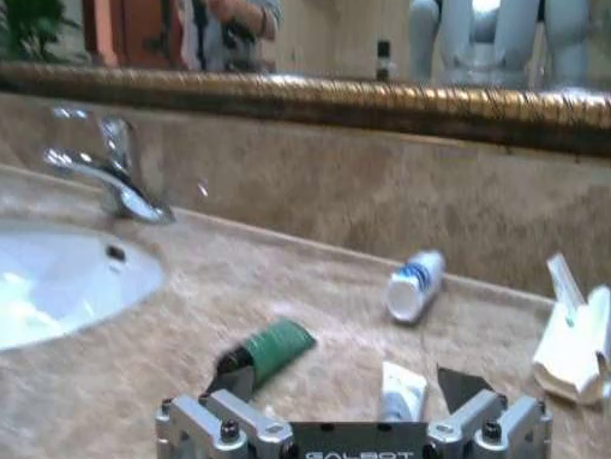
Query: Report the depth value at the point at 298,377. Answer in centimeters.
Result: 30.0
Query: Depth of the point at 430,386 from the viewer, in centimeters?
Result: 29.7
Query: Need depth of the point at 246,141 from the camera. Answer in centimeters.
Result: 62.0
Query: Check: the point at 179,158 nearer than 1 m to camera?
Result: yes
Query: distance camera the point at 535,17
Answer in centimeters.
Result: 99.2
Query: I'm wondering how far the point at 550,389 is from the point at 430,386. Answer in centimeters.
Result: 9.5
